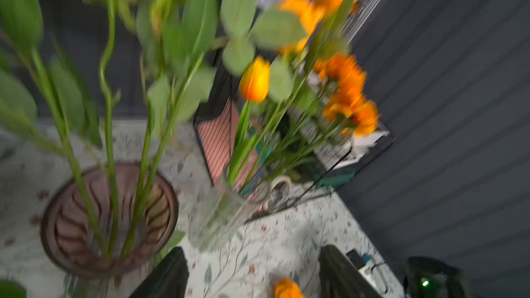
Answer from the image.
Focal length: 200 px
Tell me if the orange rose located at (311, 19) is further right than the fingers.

Yep.

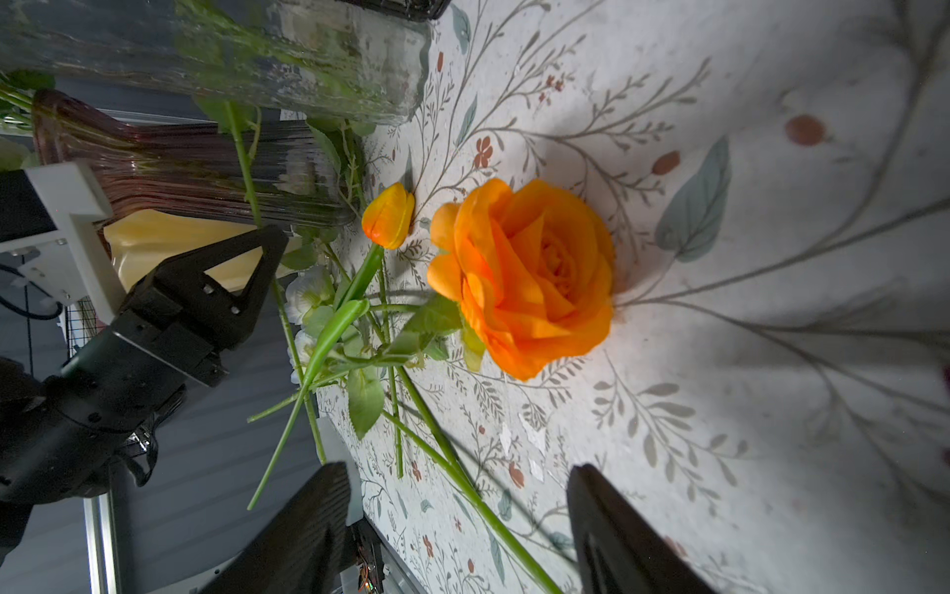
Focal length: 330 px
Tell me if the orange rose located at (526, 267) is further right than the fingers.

Yep.

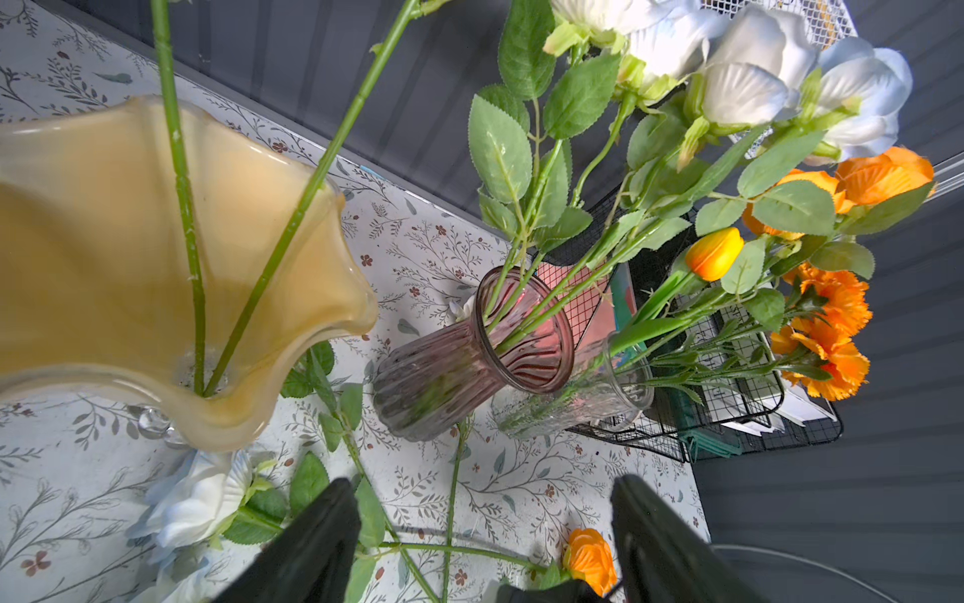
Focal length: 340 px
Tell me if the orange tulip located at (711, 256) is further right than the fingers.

Yep.

